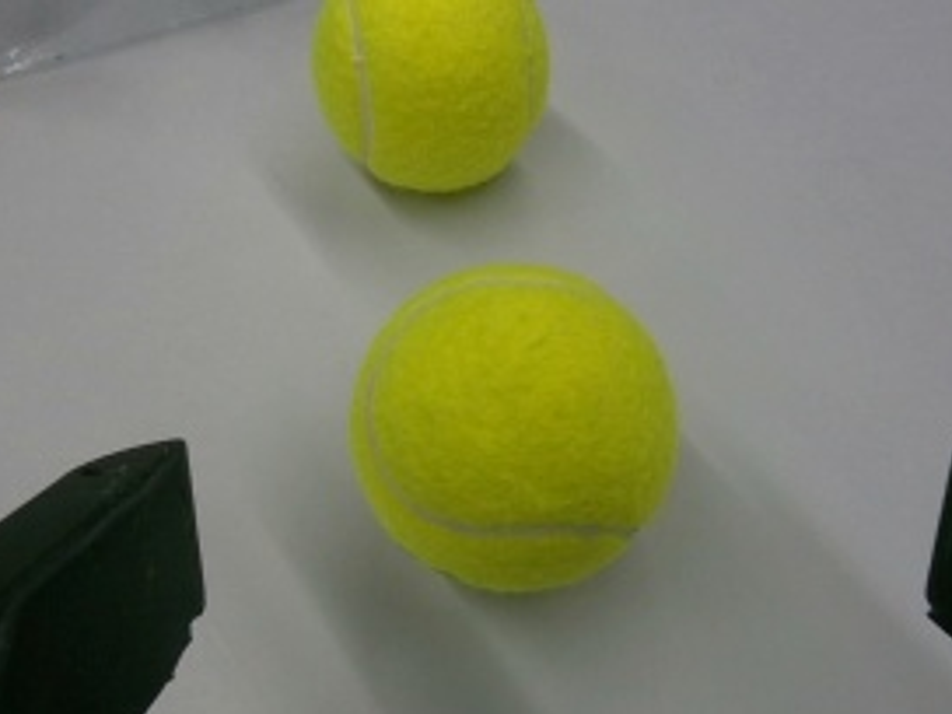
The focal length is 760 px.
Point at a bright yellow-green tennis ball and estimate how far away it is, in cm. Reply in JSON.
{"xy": [432, 64], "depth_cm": 18.7}
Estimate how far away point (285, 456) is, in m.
0.19
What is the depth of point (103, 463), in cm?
8.3
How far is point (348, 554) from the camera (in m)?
0.18
